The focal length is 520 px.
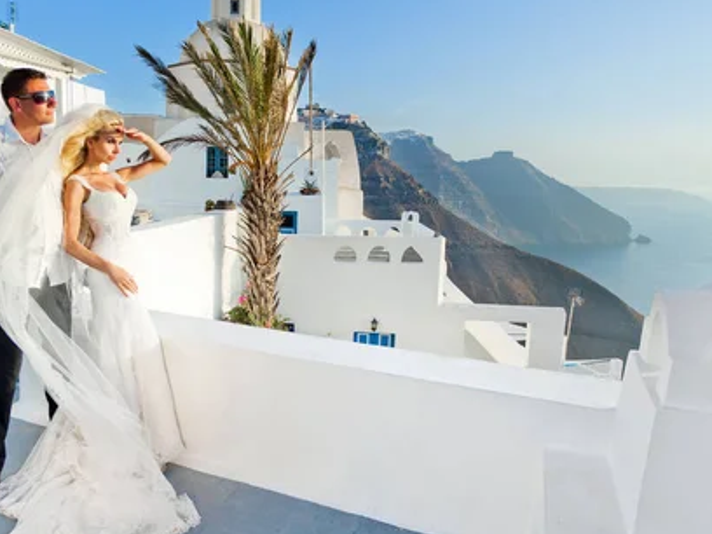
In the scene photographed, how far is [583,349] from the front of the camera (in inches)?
1690

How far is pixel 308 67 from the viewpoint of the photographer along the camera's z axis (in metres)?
8.17

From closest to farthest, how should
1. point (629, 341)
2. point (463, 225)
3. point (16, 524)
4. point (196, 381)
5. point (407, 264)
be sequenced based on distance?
point (16, 524), point (196, 381), point (407, 264), point (629, 341), point (463, 225)

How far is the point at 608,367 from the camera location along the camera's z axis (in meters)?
20.2

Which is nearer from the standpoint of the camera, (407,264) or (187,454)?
(187,454)

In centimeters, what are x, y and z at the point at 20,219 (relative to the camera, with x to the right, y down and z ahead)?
(-139, -20, 206)

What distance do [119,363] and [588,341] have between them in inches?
1802

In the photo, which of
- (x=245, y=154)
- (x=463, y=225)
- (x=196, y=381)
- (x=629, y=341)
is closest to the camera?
(x=196, y=381)

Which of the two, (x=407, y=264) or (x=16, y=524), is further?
(x=407, y=264)

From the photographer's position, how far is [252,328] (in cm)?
269

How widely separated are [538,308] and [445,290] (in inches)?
137

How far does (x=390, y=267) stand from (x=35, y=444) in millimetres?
10112

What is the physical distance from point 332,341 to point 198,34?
23861 mm

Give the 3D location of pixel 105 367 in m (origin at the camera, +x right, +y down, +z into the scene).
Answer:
(-1.17, 0.47, 2.37)

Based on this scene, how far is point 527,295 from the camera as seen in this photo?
39420 millimetres

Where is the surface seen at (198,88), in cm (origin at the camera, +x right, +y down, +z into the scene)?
(-659, -747, 2105)

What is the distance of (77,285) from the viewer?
2.45 m

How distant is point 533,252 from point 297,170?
96.7 ft

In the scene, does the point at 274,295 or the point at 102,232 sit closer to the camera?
the point at 102,232

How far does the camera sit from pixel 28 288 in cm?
217

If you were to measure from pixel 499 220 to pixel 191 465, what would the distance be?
4863 centimetres

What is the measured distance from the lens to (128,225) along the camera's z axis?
8.24 ft

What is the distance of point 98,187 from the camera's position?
2.34 m
